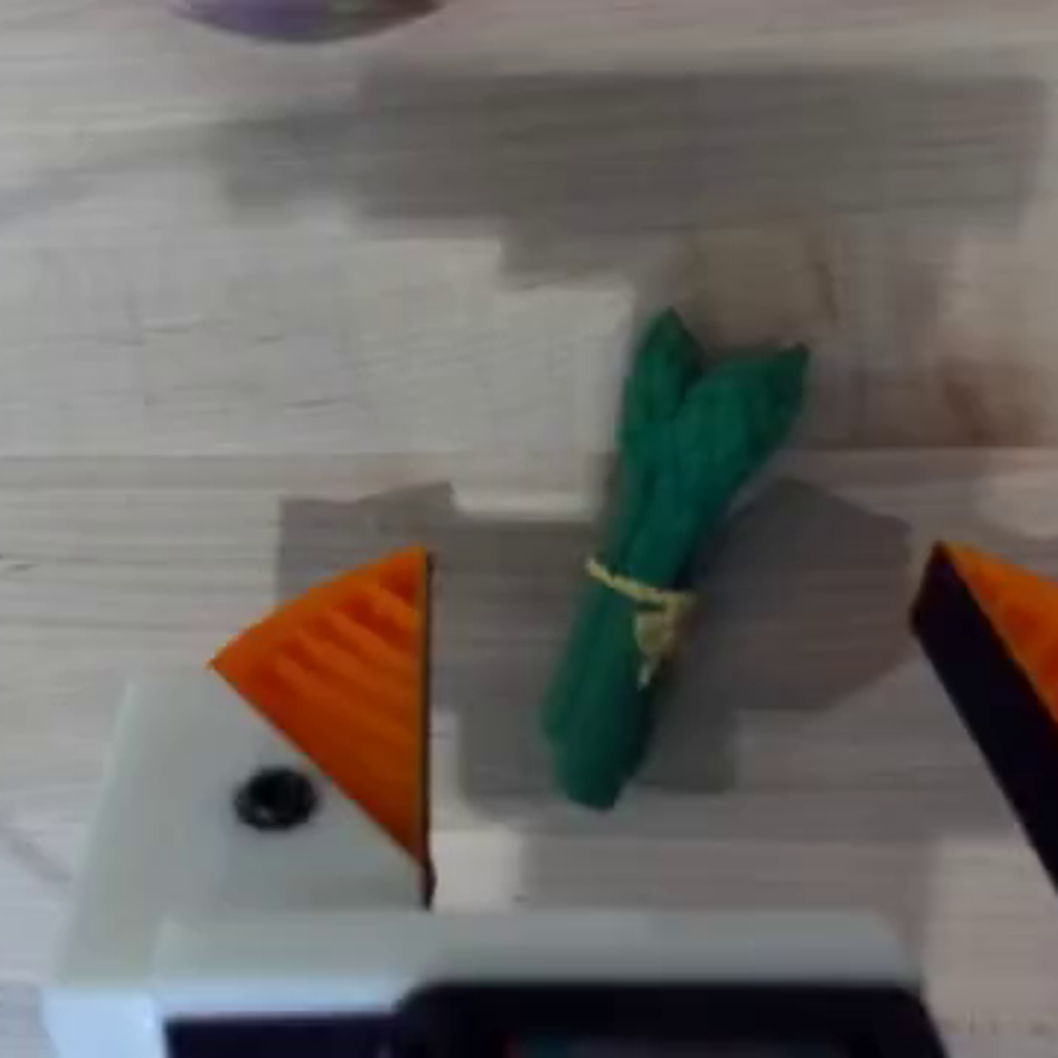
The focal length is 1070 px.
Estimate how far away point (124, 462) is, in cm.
24.6
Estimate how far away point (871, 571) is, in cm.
23.3
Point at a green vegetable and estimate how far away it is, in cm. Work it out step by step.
Location: (665, 559)
Endpoints: (576, 803), (725, 354)
Size in pixels = sqrt((725 - 576)^2 + (803 - 354)^2) = 473 px
Real size: about 9.7 cm
Distance from the camera = focal length * real size / size in pixels = 1070 * 9.7 / 473 = 21.9 cm
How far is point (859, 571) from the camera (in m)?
0.233
